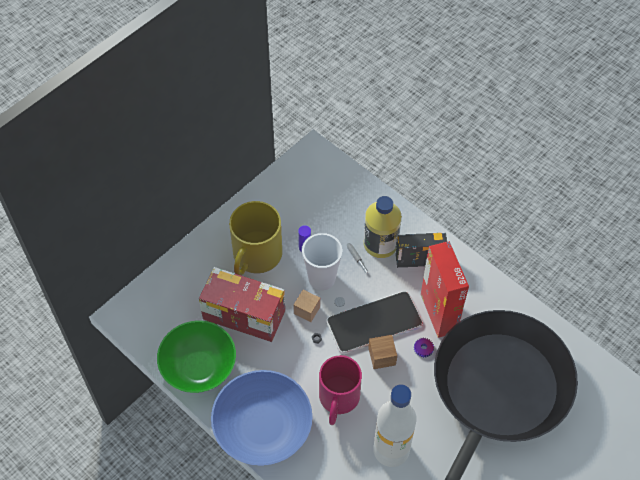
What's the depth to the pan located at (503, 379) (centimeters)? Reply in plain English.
That's 178 cm.
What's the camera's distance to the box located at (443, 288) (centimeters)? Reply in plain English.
Estimated at 170 cm.
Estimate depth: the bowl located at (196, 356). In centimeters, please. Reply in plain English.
Estimated at 180 cm.
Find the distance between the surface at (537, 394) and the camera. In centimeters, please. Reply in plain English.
About 176 cm.
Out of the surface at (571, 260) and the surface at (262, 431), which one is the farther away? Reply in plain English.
The surface at (571, 260), it's more distant.
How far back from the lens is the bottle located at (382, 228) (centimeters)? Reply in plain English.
It's 183 cm away.
